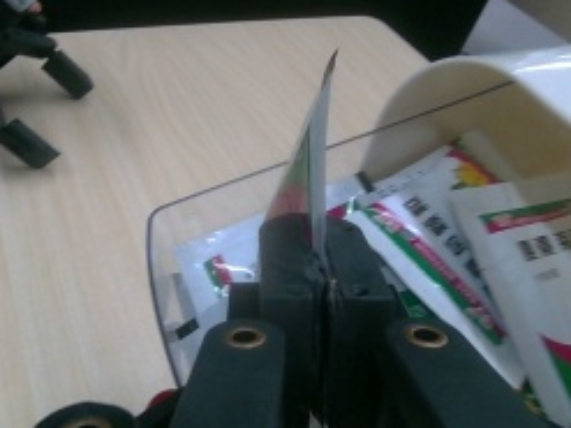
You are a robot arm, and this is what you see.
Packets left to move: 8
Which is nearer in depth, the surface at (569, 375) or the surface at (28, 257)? the surface at (569, 375)
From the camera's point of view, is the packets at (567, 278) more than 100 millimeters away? yes
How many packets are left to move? 8 packets
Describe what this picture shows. A black gripper holds a thin packet upright above a clear-fronted container of printed packets on a light wood-look table.
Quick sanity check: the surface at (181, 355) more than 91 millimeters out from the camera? yes
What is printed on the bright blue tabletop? The tabletop isn't blue; it's a plain light wood colour.
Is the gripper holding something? Yes, a thin packet.
